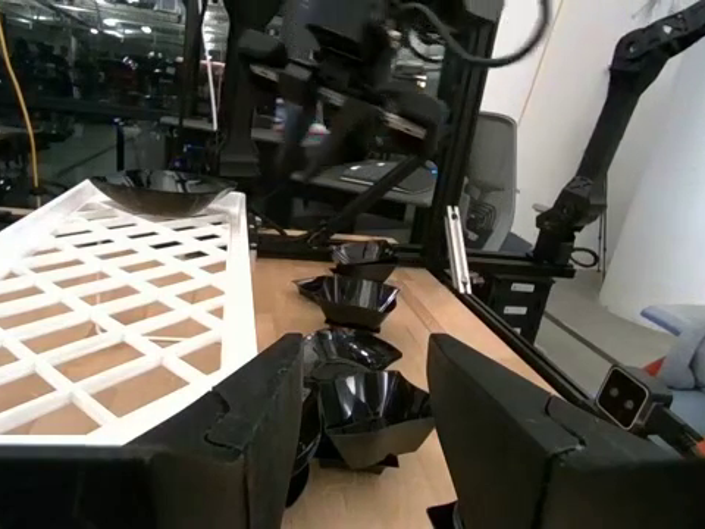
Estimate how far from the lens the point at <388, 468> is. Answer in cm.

33.6 cm.

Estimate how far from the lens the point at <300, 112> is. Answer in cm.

39.6 cm.

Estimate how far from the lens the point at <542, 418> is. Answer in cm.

6.8 cm.

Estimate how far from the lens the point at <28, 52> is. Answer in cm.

318.4 cm.

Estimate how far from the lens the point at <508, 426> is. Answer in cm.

7.0 cm.

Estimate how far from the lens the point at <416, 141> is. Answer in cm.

41.8 cm.

